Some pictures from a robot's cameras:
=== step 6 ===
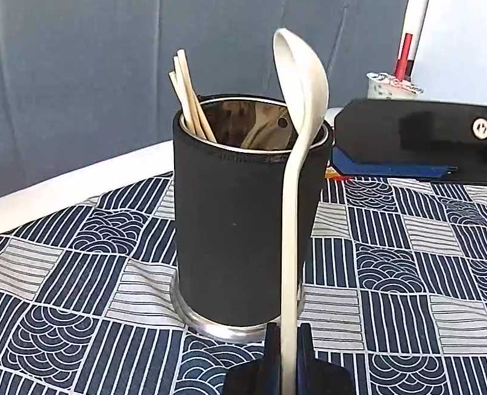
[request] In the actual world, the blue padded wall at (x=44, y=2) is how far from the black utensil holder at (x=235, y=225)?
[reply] 33.8 cm
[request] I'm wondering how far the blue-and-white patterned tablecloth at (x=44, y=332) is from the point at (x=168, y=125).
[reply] 34.3 cm
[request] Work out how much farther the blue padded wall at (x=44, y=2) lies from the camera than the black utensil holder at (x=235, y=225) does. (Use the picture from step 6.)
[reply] 10.1 cm
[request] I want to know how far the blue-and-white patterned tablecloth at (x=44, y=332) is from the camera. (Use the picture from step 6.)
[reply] 26.4 cm
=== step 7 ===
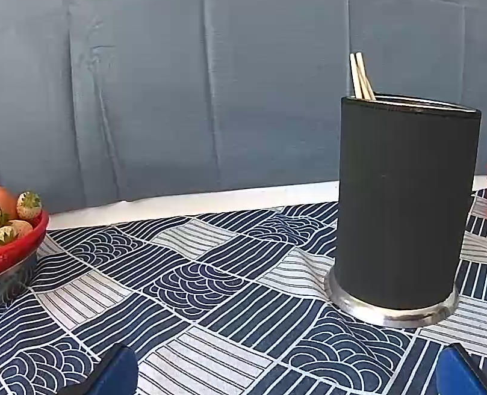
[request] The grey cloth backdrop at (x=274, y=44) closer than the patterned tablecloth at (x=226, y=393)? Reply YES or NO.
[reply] NO
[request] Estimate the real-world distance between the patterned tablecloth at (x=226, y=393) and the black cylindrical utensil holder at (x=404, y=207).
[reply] 16.4 cm
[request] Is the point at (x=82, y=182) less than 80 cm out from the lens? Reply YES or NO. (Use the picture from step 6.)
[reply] YES
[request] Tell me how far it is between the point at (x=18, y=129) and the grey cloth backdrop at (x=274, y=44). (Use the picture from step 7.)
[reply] 39.5 cm
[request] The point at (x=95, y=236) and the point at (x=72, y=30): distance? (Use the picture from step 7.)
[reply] 29.2 cm
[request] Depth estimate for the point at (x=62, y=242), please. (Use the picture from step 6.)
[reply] 35.7 cm
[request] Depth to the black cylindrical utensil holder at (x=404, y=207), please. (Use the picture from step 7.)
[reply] 22.6 cm
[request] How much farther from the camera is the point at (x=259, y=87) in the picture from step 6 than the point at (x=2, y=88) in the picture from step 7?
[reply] 13.2 cm
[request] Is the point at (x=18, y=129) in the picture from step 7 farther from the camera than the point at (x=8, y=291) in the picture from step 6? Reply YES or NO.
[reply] YES
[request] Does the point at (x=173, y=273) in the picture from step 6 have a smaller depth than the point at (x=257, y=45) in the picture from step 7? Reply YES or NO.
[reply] YES
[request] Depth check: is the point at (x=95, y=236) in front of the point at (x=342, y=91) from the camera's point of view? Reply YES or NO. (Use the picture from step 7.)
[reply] YES
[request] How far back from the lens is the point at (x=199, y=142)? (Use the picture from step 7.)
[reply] 52.1 cm
